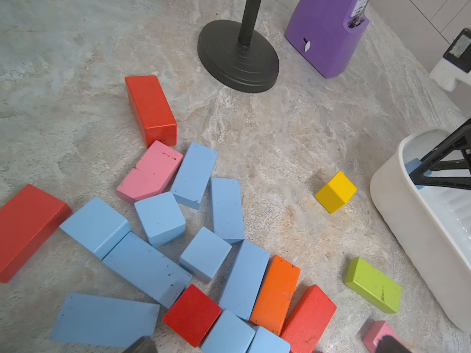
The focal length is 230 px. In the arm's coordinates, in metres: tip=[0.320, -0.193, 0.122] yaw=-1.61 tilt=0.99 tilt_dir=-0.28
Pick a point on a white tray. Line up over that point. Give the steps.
White tray: at (448, 281)
Spot straight below the gripper: (229, 341)
Error right in the image ≈ 0.235 m
Error up in the image ≈ 0.052 m
Image right, in the arm's axes = (cos(yaw), sin(yaw)) = (cos(-1.61), sin(-1.61)) = (-0.039, -0.999)
Image up, in the arm's axes = (-sin(yaw), cos(yaw)) = (0.999, -0.039)
Move = error right * image right + error up * image up = 0.235 * (-0.039, -0.999) + 0.052 * (0.999, -0.039) = (0.043, -0.237) m
New position = tip + move = (0.320, -0.193) + (0.043, -0.237) = (0.363, -0.430) m
Distance to move = sqrt(0.043^2 + (-0.237)^2) = 0.241 m
Already lined up (within 0.02 m)? 0.241 >= 0.02, so no
